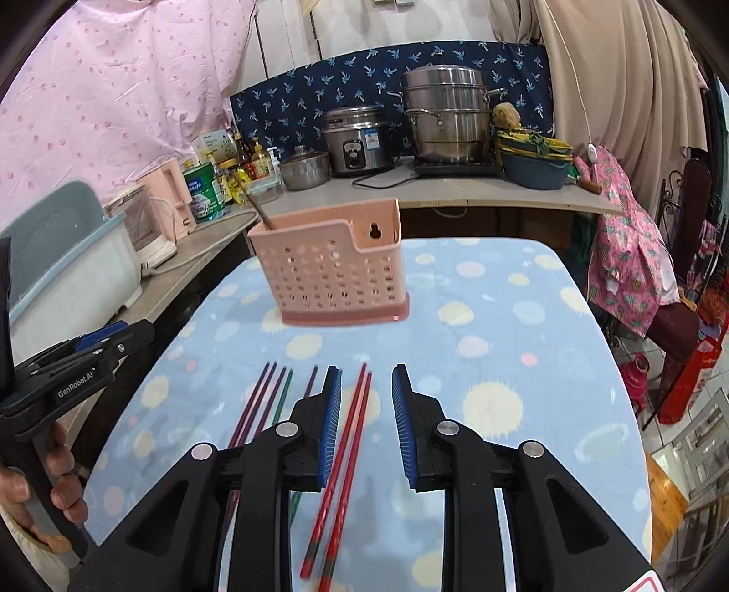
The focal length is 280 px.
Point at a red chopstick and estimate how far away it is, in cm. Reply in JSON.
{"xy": [335, 539], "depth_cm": 17.2}
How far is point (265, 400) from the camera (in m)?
0.304
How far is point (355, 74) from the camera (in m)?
0.883
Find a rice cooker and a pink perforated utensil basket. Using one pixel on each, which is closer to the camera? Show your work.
Rice cooker: pixel (355, 132), depth ≈ 82.7 cm
Pink perforated utensil basket: pixel (332, 262), depth ≈ 32.8 cm
Comparison: 32.8 < 82.7
Answer: pink perforated utensil basket
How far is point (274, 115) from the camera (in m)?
1.054
